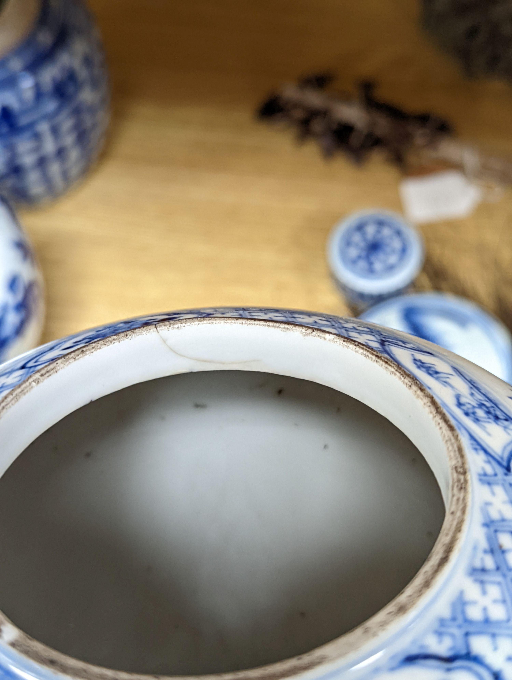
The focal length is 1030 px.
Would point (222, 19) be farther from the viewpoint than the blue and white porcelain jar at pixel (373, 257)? Yes.
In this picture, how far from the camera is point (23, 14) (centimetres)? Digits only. 50.4
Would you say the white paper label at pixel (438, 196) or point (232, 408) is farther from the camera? white paper label at pixel (438, 196)
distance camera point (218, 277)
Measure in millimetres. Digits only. 582
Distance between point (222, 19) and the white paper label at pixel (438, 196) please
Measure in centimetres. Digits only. 19.0
